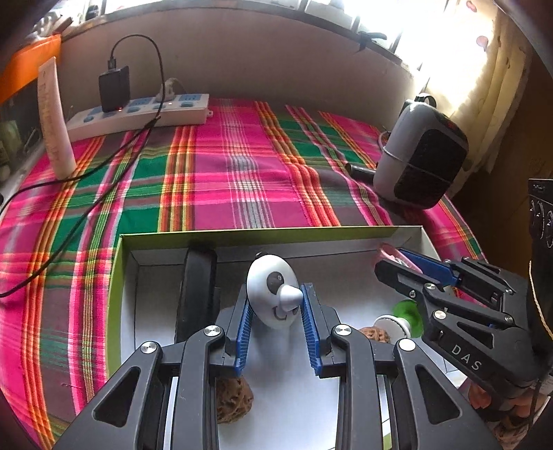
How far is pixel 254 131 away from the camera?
0.883 feet

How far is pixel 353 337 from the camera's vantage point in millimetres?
72

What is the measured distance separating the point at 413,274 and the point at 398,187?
12.9cm

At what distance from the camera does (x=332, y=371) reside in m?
0.064

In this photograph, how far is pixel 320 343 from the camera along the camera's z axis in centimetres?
7.2

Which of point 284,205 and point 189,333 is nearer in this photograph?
point 189,333

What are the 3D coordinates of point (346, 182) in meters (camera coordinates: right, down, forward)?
(0.081, -0.061, 0.231)

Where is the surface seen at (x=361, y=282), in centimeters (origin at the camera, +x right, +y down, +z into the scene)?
(6.7, 3.7, 15.8)

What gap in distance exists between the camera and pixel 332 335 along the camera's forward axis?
75 millimetres

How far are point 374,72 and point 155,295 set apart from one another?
617 mm

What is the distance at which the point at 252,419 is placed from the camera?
8.6cm

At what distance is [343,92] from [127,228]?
0.521 meters

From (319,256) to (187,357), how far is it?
4.85 inches

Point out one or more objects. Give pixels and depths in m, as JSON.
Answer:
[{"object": "walnut", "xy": [233, 402], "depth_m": 0.073}, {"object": "cone nose", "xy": [291, 297], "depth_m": 0.104}, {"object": "green-and-white spool", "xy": [401, 320], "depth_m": 0.110}, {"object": "white box", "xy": [408, 233], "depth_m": 0.171}]

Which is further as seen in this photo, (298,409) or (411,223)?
(411,223)

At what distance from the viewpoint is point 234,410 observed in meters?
0.071

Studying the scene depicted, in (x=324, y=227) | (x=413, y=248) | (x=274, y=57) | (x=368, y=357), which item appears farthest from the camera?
(x=274, y=57)

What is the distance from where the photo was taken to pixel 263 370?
10.6 centimetres
